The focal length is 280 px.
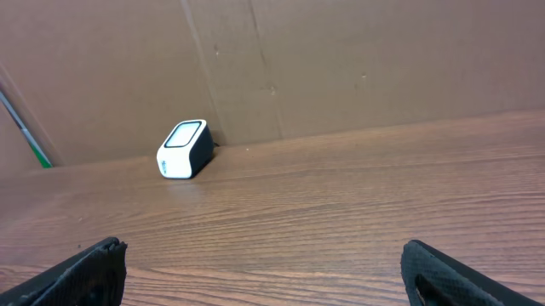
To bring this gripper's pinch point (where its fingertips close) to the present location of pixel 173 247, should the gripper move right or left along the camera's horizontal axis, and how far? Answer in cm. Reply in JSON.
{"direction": "left", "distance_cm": 13.9}

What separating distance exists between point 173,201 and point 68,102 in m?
0.545

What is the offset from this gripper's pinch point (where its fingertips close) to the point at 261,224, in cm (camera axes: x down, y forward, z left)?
(7.0, 30.2, 1.2)

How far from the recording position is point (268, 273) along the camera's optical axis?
1.041ft

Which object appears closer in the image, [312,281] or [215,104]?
[312,281]

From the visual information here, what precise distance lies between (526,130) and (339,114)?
31.3cm

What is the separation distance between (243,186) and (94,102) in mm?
556

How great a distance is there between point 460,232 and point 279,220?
0.218 meters

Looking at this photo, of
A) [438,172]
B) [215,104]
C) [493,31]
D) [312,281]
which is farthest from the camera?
[215,104]

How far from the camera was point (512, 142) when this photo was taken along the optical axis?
0.431 metres

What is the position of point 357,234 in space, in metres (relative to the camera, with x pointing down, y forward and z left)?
(0.101, 0.339, -0.107)

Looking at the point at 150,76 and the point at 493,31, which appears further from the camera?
the point at 150,76

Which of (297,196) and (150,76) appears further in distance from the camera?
(150,76)

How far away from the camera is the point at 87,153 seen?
0.880 metres

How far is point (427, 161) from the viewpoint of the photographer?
1.435 feet

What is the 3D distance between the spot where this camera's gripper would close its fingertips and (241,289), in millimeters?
244

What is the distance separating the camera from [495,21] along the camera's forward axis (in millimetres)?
460

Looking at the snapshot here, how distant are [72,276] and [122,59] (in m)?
0.727

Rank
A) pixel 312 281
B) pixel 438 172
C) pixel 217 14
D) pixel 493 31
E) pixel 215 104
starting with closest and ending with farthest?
pixel 312 281
pixel 438 172
pixel 493 31
pixel 217 14
pixel 215 104

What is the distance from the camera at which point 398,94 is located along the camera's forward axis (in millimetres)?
551

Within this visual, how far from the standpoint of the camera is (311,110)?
0.610 meters

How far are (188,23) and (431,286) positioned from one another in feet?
2.079

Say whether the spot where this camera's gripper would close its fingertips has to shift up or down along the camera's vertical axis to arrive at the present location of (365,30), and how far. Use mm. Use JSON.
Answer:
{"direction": "up", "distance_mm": 262}

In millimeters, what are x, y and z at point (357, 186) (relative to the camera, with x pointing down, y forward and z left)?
(53, 423, -134)

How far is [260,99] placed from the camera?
628 mm

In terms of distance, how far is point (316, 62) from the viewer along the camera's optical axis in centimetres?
56.1

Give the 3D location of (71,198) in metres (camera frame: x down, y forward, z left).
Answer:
(0.108, 0.636, 0.460)
